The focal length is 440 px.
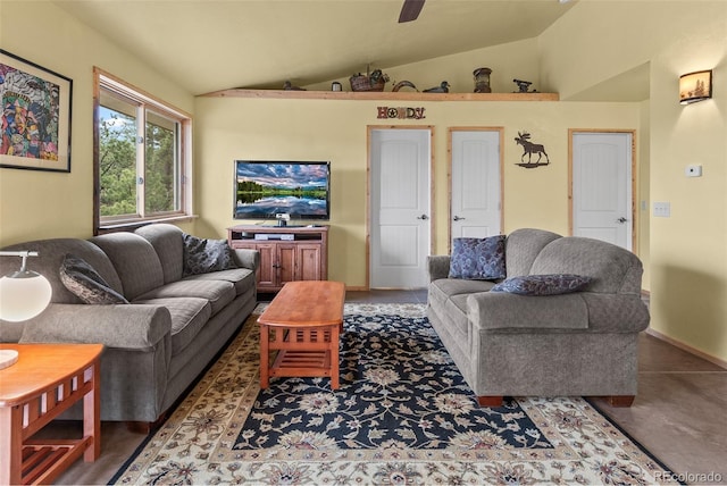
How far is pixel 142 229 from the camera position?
385 cm

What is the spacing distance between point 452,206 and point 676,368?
126 inches

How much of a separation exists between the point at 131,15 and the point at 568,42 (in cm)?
467

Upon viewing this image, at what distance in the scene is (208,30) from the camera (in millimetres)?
3803

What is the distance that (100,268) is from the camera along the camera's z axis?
9.25 feet

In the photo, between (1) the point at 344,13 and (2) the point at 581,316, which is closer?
(2) the point at 581,316

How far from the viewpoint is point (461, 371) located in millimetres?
2762

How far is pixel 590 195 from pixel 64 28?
5.79 meters

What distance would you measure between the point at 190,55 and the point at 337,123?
1990mm

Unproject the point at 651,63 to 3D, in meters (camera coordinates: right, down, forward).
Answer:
(2.55, -1.59, 3.91)

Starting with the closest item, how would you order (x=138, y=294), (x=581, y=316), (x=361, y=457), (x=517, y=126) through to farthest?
(x=361, y=457) < (x=581, y=316) < (x=138, y=294) < (x=517, y=126)

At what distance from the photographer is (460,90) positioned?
6.02 meters

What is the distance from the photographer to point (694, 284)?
344 centimetres

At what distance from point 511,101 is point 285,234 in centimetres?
336

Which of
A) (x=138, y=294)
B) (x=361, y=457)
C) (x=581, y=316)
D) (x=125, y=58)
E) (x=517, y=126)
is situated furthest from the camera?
(x=517, y=126)

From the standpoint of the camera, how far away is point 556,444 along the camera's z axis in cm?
208

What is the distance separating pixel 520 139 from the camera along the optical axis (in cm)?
574

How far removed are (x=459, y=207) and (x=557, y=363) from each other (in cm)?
358

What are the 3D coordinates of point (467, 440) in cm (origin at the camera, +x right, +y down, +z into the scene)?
(50, 94, 212)

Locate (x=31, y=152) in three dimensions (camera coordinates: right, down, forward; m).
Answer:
(-2.05, -0.56, 2.72)

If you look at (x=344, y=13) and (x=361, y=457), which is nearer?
(x=361, y=457)

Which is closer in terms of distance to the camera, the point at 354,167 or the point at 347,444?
the point at 347,444

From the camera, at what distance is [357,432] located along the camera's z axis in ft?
7.18
